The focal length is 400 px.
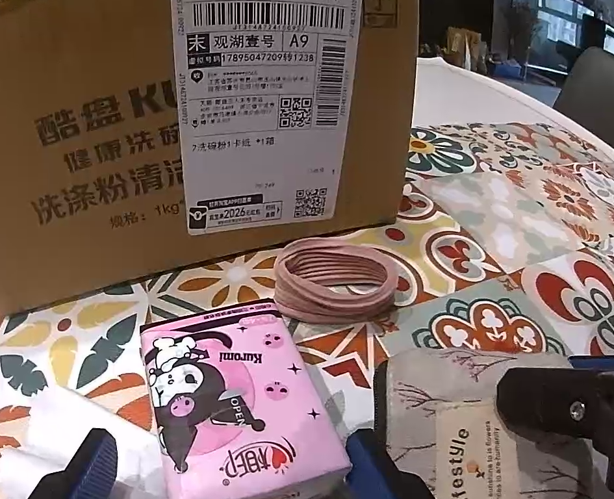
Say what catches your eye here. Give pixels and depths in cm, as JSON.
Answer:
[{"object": "cardboard box", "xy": [145, 135], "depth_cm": 14.3}, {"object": "pink tissue pack", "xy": [236, 409], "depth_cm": 10.4}]

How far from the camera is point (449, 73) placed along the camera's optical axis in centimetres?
56.5

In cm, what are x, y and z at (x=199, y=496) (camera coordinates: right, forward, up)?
(-2.5, 8.3, -6.1)

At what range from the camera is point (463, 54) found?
203.9cm

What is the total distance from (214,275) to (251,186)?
48mm

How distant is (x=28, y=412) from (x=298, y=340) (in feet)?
0.391

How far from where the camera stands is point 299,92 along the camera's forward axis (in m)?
0.156

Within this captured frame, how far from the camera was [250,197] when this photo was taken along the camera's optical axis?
18.0 centimetres

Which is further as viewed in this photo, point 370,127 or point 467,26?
point 467,26

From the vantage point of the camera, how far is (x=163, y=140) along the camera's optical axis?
14.7 centimetres

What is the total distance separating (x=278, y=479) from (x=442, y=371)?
6.9cm

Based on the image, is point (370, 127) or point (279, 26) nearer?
point (279, 26)

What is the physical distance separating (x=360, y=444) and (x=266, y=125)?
0.124 meters

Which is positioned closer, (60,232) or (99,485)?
(99,485)

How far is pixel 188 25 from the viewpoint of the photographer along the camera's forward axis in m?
0.123

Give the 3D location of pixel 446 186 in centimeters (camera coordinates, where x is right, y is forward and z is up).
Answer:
(9.7, 26.5, 4.7)

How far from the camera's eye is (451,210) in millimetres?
242

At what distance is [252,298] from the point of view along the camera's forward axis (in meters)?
0.178
